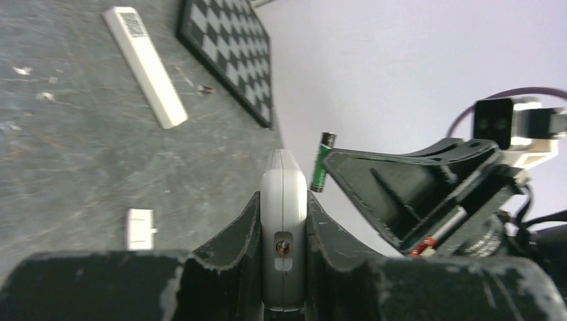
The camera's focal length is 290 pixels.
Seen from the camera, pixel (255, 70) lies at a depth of 67.1 cm.
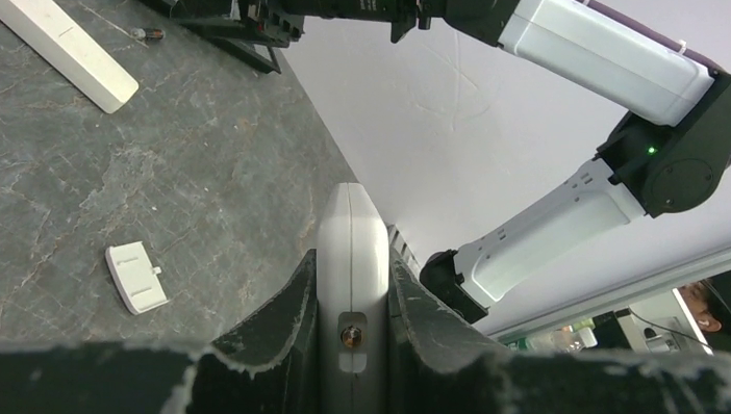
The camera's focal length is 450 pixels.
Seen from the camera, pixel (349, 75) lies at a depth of 77.9 cm.
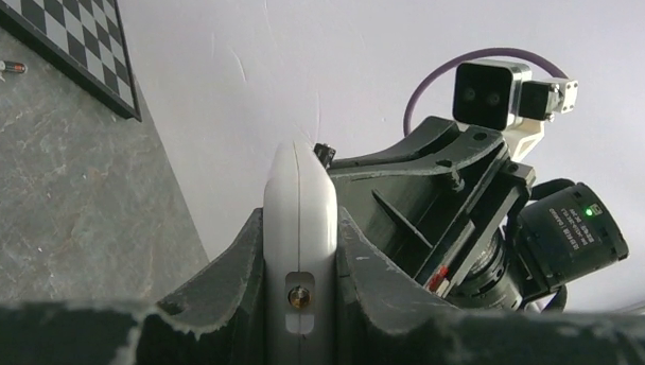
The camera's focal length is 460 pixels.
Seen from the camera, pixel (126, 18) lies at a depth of 75.0 cm.
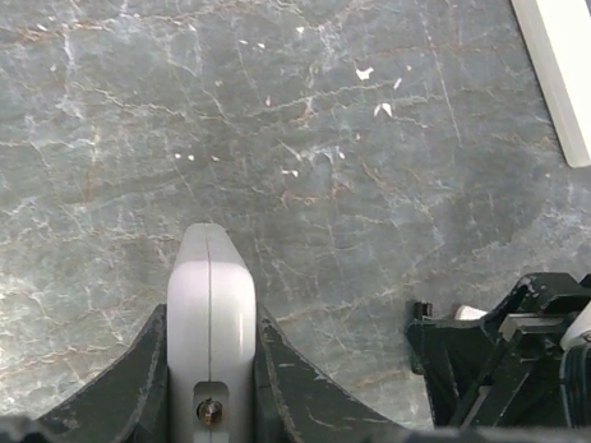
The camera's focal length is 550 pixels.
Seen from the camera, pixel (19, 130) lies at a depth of 26.8 cm.
